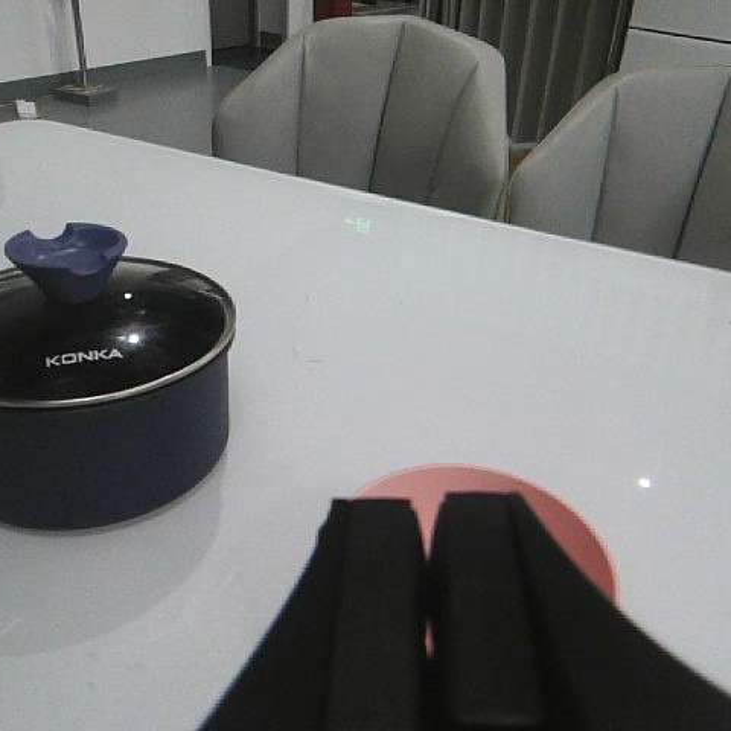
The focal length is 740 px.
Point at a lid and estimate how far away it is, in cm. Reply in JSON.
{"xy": [6, 346], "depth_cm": 40.1}
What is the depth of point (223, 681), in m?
0.34
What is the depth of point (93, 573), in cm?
39.0
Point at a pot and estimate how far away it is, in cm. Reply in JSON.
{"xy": [76, 361], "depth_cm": 39.3}
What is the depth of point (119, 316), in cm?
43.8
